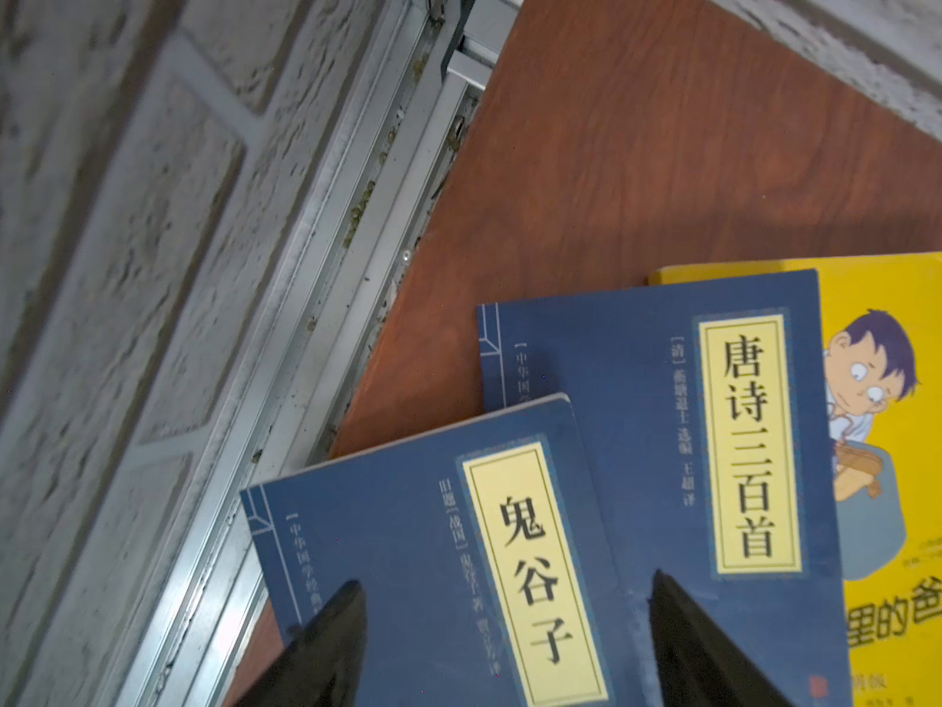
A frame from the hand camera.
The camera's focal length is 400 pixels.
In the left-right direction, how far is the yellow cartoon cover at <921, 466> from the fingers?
right 7 inches
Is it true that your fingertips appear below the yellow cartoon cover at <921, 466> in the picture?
yes
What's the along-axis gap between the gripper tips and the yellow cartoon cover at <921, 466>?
roughly 3 inches
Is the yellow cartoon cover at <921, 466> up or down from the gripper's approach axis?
down
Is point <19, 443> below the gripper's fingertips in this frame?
no
